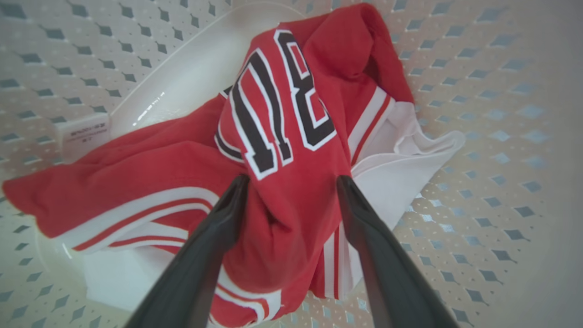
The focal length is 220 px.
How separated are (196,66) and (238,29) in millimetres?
45

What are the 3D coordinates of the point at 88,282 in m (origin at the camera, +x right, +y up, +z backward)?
(-0.159, -0.083, -0.157)

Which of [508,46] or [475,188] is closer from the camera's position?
[508,46]

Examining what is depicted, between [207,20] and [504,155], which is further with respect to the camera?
[207,20]

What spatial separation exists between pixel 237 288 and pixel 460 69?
164 millimetres

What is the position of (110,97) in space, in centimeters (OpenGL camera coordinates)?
(-12.6, 5.3, -14.3)

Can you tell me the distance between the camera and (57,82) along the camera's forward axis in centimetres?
10.5

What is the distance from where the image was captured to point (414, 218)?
14.6cm

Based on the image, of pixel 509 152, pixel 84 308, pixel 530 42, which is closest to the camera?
pixel 530 42

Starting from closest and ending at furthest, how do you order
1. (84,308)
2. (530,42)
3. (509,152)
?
(530,42), (509,152), (84,308)

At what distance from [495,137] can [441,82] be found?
0.043m

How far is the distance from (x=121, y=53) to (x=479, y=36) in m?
0.199

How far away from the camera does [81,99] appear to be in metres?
0.126

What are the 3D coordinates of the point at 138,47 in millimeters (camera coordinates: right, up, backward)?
(-101, 84, -136)

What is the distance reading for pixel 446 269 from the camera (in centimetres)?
12.0

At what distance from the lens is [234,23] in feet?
0.552

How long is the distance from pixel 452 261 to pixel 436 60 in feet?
0.373

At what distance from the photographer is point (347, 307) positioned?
144 mm

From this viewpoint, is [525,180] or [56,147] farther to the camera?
[56,147]

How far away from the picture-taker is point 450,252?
122 millimetres

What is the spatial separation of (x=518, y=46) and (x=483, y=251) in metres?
0.100

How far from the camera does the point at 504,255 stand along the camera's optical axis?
0.337 feet

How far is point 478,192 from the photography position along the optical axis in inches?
4.77
